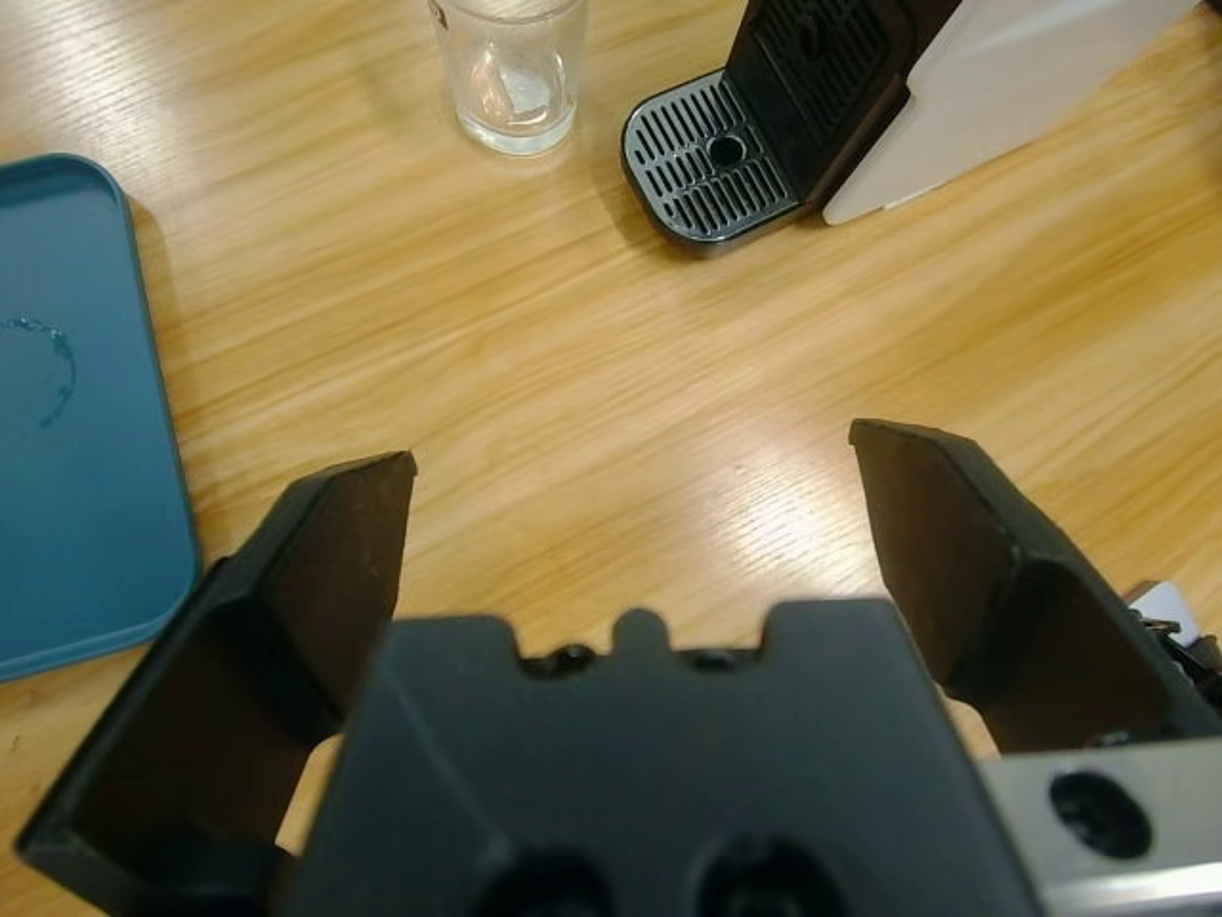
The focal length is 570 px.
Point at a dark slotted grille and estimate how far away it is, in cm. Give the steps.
Pixel: (707, 199)
Edge pixels: (662, 96), (740, 231)
Span in pixels = sqrt((740 - 662)^2 + (231 - 96)^2) = 156 px
Physical span: about 8.1 cm
Depth = focal length * physical span / span in pixels = 570 * 8.1 / 156 = 29.6 cm
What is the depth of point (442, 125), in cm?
30.1
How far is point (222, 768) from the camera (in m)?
0.070
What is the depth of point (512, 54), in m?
0.242
